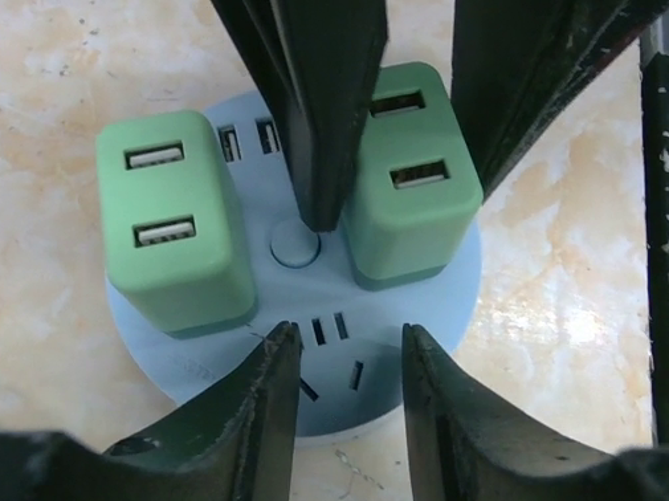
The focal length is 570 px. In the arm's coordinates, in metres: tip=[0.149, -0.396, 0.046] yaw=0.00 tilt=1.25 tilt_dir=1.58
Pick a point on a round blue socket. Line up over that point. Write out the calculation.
Round blue socket: at (296, 243)
Going straight down, the gripper lands at: (350, 342)
Gap right in the image: about -0.015 m
Gap up in the image: about 0.028 m
Image right, in the arm's axes = (cos(yaw), sin(yaw)) = (cos(0.00), sin(0.00)) = (1.000, 0.000)
Image up, in the arm's axes = (-sin(yaw), cos(yaw)) = (0.000, 1.000)
Move = gap right * image right + gap up * image up = -0.015 * (1.000, 0.000) + 0.028 * (0.000, 1.000) = (-0.015, 0.028) m
New position = tip + move = (0.149, -0.396) + (-0.015, 0.028) = (0.134, -0.368) m
Length of the move = sqrt((-0.015)^2 + 0.028^2) = 0.032 m
Lined up before the move (within 0.02 m)? 0.032 >= 0.02, so no
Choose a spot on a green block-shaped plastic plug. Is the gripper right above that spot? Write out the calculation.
Green block-shaped plastic plug: at (178, 261)
Going straight down, the gripper lands at: (350, 342)
Gap right in the image: about -0.033 m
Gap up in the image: about 0.005 m
Image right, in the arm's axes = (cos(yaw), sin(yaw)) = (cos(0.00), sin(0.00)) = (1.000, 0.000)
Image up, in the arm's axes = (-sin(yaw), cos(yaw)) = (0.000, 1.000)
Move = gap right * image right + gap up * image up = -0.033 * (1.000, 0.000) + 0.005 * (0.000, 1.000) = (-0.033, 0.005) m
New position = tip + move = (0.149, -0.396) + (-0.033, 0.005) = (0.116, -0.391) m
Length of the move = sqrt((-0.033)^2 + 0.005^2) = 0.033 m
Lined up (within 0.02 m)? 0.033 >= 0.02, so no
